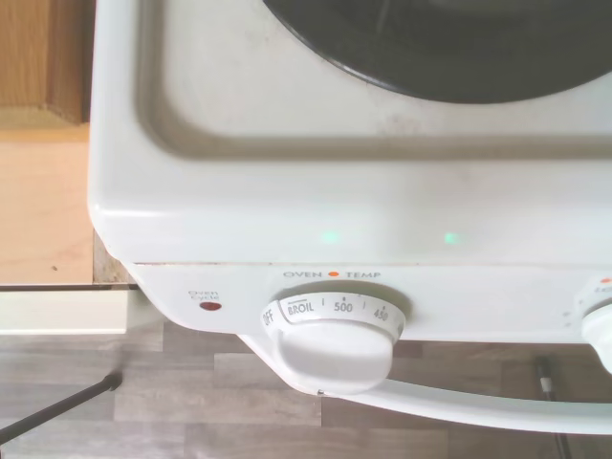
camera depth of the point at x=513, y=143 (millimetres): 210
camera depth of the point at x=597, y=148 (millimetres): 208
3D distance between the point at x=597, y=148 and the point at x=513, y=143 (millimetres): 30
